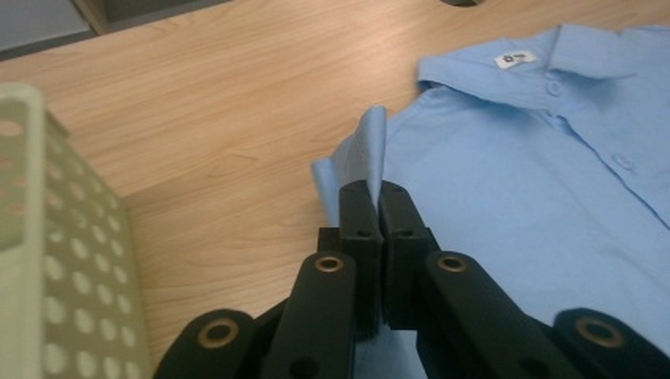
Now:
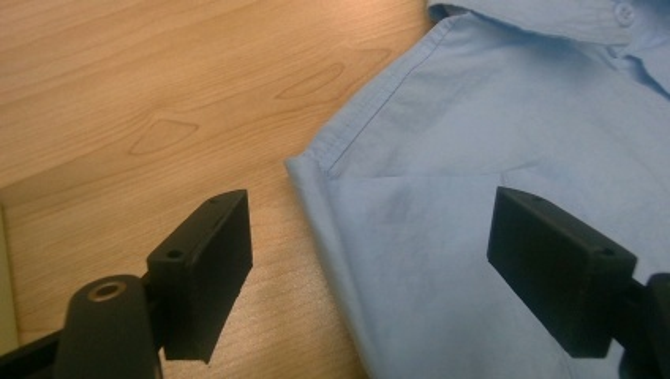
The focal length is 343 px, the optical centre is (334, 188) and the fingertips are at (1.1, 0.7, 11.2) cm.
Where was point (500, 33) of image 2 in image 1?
[468, 100]
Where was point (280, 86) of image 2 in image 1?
[313, 133]
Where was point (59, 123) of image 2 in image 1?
[161, 156]
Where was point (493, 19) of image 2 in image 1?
[461, 91]
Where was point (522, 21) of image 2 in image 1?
[480, 92]
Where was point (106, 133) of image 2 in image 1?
[193, 162]
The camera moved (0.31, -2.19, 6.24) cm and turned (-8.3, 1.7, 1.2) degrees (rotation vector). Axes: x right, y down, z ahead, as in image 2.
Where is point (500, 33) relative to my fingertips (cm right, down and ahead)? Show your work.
Match in image 1: (468, 100)
Lens distortion: small
With the camera's turn undone = (468, 100) rotated by (8.3, -1.7, -1.2) degrees = (460, 43)
Shift in x = 460 − 500 = -40 px
Pixels from centre = 460 − 334 = 126 px
Depth = (focal length × move right − pixels from centre × move ahead) / shift = (343 × 0.31 − 126 × 6.24) / (-40) = (106.33 − 786.24) / (-40) = -679.91 / (-40) = 17.0 cm
Right of the camera = (x − centre x) × depth / focal length = (500 − 334) × 17.0 / 343 = 8.2 cm
Down from the camera = (y − centre y) × depth / focal length = (33 − 188) × 17.0 / 343 = -7.7 cm
Offset = (right, down, depth) − fingertips = (8.2, -7.7, 17.0) − (1.1, 0.7, 11.2) = (7.1, -8.4, 5.8) cm
Would the fingertips close on that exact spot? no
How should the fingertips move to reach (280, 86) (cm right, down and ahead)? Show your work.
Match in image 1: (313, 133)
Lens distortion: small
With the camera's turn undone = (313, 133) rotated by (8.3, -1.7, -1.2) degrees = (300, 81)
Shift in x = 300 − 280 = 20 px
Pixels from centre = 300 − 334 = -34 px
Depth = (focal length × move right − pixels from centre × move ahead) / shift = (343 × 0.31 − (-34) × 6.24) / 20 = (106.33 − (-212.16)) / 20 = 318.49 / 20 = 15.9 cm
Right of the camera = (x − centre x) × depth / focal length = (280 − 334) × 15.9 / 343 = -2.5 cm
Down from the camera = (y − centre y) × depth / focal length = (86 − 188) × 15.9 / 343 = -4.7 cm
Offset = (right, down, depth) − fingertips = (-2.5, -4.7, 15.9) − (1.1, 0.7, 11.2) = (-3.6, -5.4, 4.7) cm
Would the fingertips close on that exact spot? no
